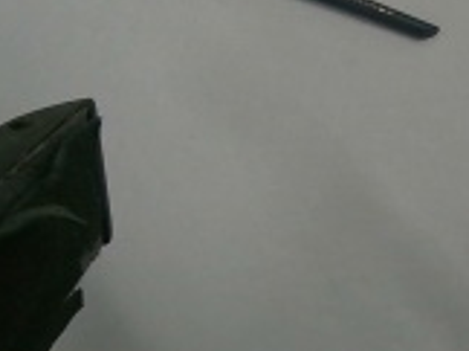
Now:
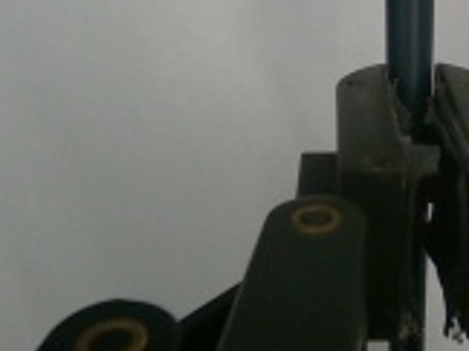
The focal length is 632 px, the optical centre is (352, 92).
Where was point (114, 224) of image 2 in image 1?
out of view
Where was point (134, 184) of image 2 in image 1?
out of view
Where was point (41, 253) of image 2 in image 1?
out of view
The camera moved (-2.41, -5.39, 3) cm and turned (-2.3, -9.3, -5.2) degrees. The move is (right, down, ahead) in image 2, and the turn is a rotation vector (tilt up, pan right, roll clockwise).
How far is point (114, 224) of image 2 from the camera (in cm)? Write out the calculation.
In image 1: out of view, so can't triangulate
Depth by eye ≈ 17.5 cm
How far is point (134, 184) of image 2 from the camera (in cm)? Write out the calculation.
In image 1: out of view, so can't triangulate
Depth by eye ≈ 17.9 cm
